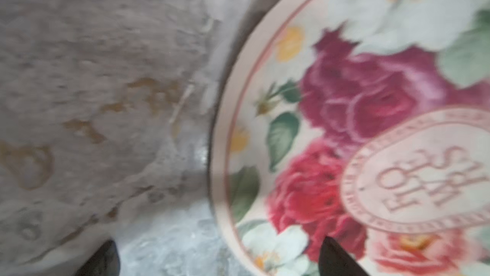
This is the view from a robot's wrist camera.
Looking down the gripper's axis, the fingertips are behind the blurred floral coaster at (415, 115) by 3 cm.
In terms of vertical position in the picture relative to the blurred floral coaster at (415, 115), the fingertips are further down.
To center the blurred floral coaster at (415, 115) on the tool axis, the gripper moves 8 cm to the right and 4 cm up.
